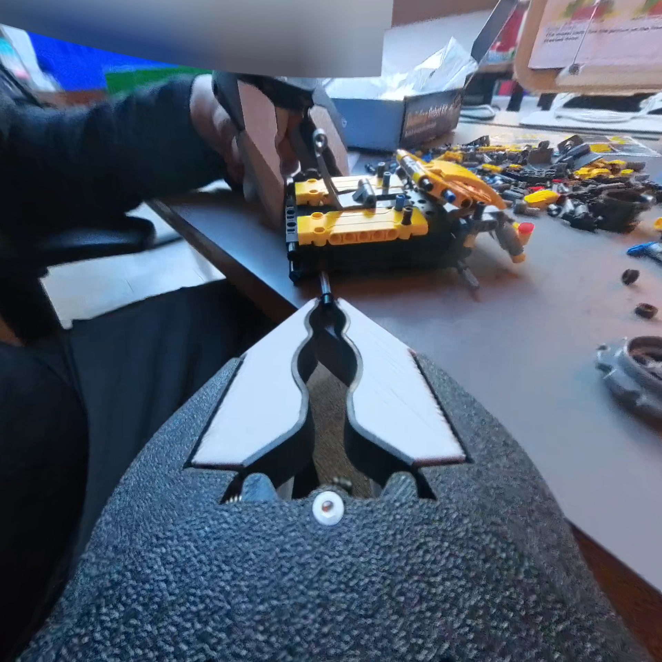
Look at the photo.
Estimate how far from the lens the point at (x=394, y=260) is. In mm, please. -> That's 166 mm.
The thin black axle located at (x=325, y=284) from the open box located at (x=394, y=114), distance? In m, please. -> Roughly 0.322 m in a straight line.
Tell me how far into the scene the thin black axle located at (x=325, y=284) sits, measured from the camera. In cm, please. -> It's 15.1 cm away.
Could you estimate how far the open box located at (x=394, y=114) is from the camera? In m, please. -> Around 0.345 m.
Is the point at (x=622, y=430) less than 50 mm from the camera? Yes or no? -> no
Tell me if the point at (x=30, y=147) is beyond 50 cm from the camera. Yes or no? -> no
